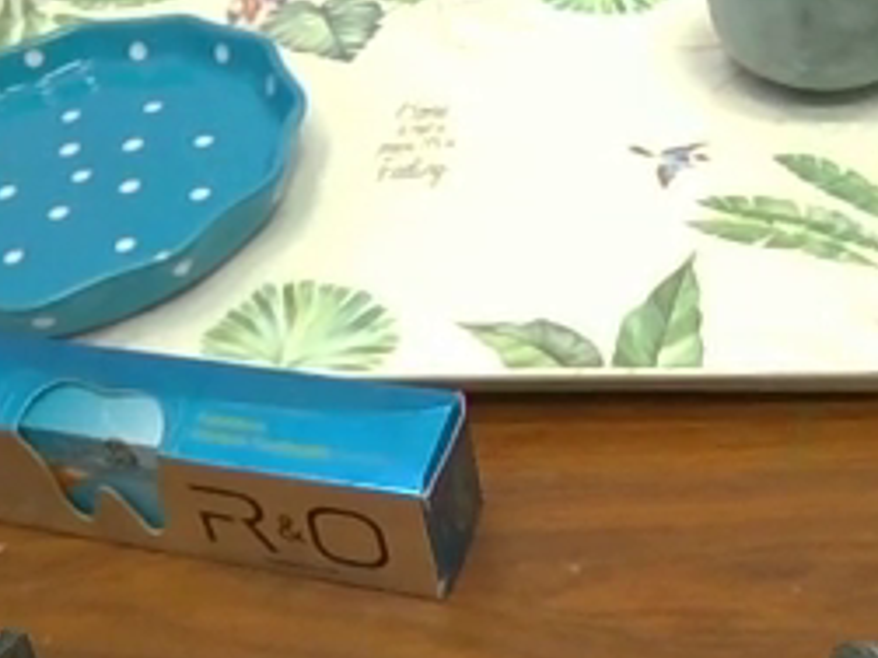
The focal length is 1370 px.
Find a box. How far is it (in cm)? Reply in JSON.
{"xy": [320, 477], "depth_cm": 38.0}
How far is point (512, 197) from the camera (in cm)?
52.2
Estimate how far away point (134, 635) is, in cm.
40.9
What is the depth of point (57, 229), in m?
0.524
